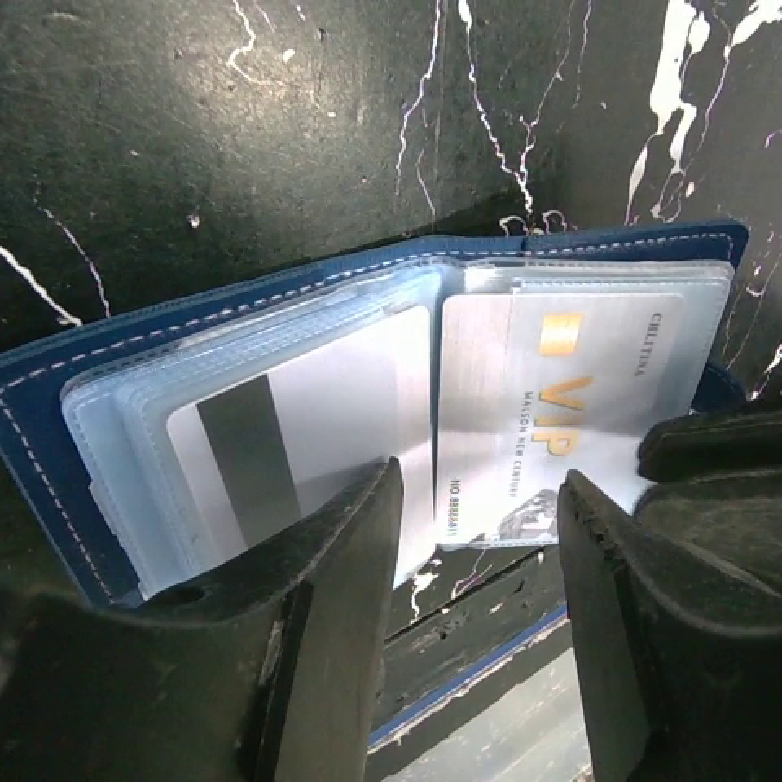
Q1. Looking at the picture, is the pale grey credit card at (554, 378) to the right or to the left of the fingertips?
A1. Right

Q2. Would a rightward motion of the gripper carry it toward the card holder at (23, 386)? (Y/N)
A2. N

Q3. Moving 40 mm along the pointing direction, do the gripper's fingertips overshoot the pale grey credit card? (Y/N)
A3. Y

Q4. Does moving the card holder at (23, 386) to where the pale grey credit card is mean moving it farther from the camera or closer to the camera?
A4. Farther

